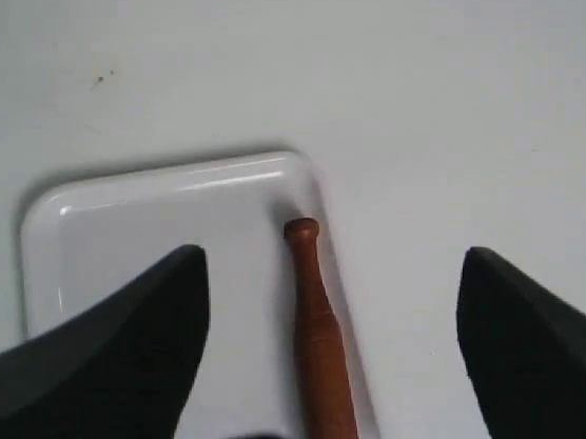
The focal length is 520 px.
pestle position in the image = (316, 334)
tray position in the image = (151, 207)
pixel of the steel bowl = Not in frame.
